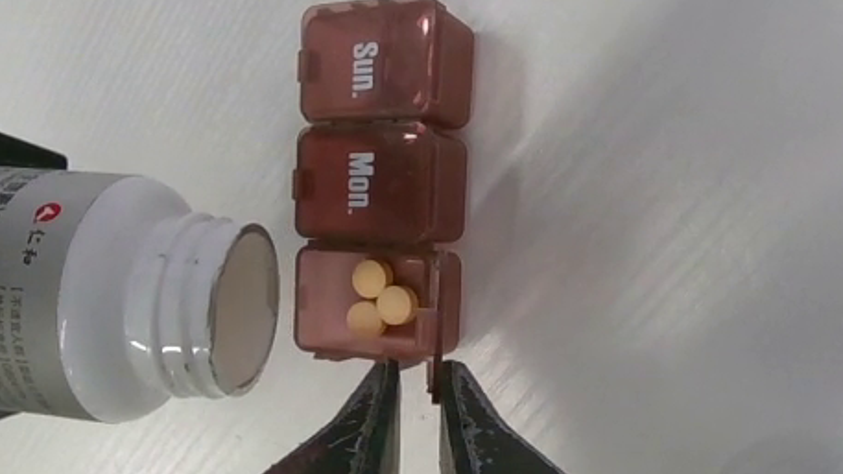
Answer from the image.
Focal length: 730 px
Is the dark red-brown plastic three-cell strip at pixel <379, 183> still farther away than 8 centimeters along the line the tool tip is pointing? No
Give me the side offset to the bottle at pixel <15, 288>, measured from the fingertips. Left: 7.0 centimeters
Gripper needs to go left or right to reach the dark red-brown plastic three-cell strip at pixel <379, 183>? Left
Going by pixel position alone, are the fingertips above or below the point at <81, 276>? Below
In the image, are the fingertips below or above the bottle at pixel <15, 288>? Below
